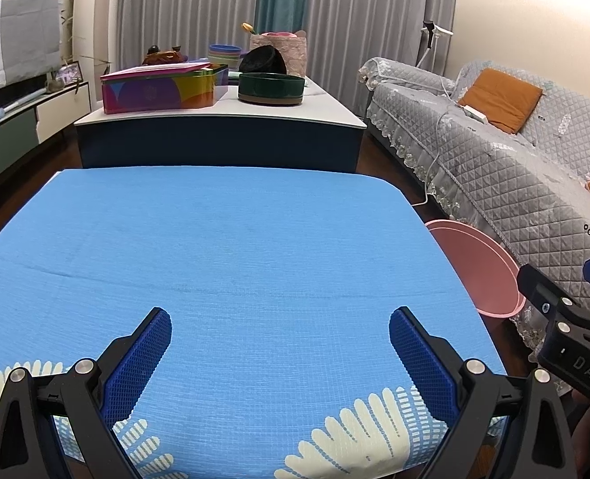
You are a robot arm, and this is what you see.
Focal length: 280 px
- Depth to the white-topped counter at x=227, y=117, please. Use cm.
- 44.0 cm
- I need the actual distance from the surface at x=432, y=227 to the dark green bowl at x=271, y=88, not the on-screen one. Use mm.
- 424 mm
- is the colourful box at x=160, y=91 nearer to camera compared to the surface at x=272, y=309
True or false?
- false
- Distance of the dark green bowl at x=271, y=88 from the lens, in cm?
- 48.6 cm
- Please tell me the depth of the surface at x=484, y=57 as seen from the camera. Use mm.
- 1357 mm
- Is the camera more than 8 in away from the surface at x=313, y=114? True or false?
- true
